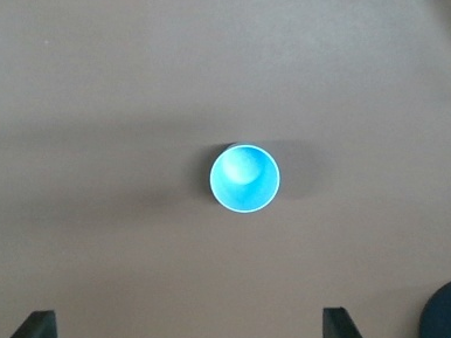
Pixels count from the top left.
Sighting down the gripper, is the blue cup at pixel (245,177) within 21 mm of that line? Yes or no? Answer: No
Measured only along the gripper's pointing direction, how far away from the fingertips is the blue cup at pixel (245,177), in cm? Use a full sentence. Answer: Measured along the approach axis, the fingertips are short of the blue cup at pixel (245,177) by 41.1 cm.
